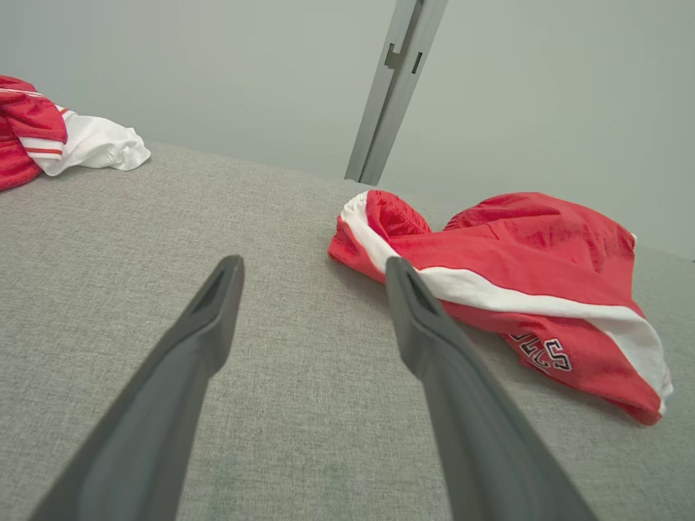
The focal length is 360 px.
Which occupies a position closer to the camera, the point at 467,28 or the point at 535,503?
the point at 535,503

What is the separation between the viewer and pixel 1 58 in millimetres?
507

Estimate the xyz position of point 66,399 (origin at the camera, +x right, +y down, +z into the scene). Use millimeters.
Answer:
(-130, 66, 148)

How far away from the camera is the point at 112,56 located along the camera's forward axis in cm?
53.7

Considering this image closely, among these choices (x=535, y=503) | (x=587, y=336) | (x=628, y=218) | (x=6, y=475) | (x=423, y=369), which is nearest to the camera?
(x=535, y=503)

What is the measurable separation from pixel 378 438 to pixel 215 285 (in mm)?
137

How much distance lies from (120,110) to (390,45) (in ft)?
1.65

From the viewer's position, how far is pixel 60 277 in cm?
19.3

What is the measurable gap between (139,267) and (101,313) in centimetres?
4.2

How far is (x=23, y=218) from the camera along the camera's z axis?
0.22m

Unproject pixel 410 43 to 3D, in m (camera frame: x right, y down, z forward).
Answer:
(0.110, -0.376, 0.606)

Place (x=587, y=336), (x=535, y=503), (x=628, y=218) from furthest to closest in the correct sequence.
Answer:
1. (x=628, y=218)
2. (x=587, y=336)
3. (x=535, y=503)

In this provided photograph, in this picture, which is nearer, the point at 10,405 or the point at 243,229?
the point at 10,405

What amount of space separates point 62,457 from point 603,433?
0.29m

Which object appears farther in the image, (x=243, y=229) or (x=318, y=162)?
(x=318, y=162)

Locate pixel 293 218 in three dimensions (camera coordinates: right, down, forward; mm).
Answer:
(-48, -38, 312)

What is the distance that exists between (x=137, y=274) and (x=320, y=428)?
0.480 feet

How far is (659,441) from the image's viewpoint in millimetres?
240

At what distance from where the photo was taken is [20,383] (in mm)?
145

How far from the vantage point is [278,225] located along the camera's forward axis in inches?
11.71

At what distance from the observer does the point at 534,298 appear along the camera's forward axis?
0.23m

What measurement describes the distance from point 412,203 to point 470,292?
0.22m

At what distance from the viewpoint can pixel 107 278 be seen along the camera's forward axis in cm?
20.2
